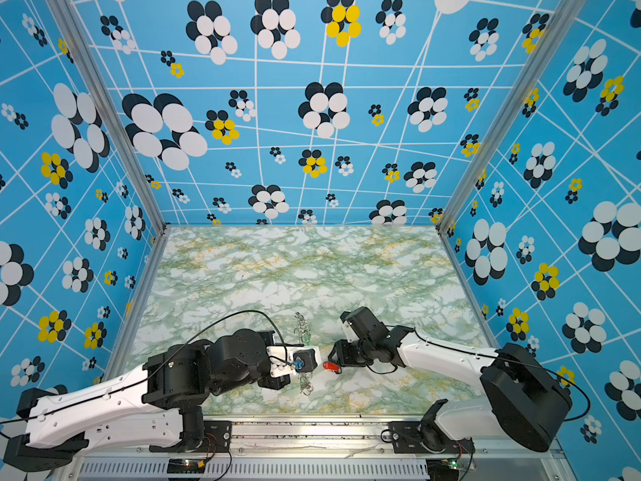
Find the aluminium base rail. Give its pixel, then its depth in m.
(280, 448), 0.737 m
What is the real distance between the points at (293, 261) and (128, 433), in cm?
71.6
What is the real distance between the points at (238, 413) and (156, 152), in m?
0.860
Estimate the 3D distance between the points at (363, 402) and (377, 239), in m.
0.621
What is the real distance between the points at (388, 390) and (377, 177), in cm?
71.8
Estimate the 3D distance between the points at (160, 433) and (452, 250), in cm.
117.4
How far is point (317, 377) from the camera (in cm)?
84.0
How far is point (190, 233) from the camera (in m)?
1.208
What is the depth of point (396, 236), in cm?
119.0
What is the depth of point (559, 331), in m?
0.739
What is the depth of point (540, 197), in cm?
79.6
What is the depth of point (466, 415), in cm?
55.7
